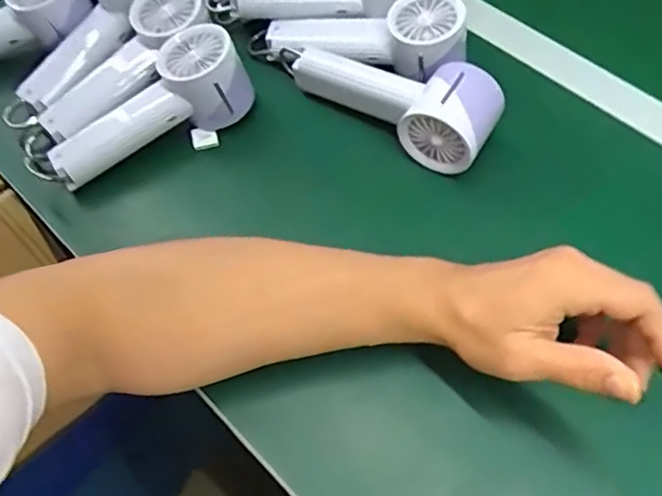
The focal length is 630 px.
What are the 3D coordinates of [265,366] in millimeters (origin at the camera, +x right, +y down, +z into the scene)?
(-43, 78, 414)

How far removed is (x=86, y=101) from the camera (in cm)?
53.8

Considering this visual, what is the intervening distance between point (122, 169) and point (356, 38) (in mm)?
230

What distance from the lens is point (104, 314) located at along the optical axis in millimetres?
390

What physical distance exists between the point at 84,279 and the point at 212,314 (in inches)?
3.25

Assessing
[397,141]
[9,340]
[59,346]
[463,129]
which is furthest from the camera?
[397,141]

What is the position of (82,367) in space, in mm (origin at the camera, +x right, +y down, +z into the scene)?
(-158, 76, 398)

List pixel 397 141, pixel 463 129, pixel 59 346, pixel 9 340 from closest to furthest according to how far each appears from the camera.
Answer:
pixel 9 340 → pixel 59 346 → pixel 463 129 → pixel 397 141

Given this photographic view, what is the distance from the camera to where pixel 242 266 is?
38.9cm

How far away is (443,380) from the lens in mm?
420

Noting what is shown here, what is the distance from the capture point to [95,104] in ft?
1.744

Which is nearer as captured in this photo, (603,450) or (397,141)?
(603,450)

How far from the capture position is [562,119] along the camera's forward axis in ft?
1.611

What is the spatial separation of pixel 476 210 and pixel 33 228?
1.221 ft

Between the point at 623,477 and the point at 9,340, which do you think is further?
the point at 623,477

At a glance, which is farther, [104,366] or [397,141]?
[397,141]

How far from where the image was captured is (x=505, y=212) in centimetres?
52.3

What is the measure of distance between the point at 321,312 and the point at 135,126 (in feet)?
0.846

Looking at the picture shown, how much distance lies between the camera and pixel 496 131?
49.2 cm

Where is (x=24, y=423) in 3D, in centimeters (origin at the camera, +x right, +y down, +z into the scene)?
(-16.7, 9.6, 34.1)

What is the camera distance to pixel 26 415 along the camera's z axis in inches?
13.29

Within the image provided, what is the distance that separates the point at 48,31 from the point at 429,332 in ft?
1.430

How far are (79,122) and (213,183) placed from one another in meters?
0.123
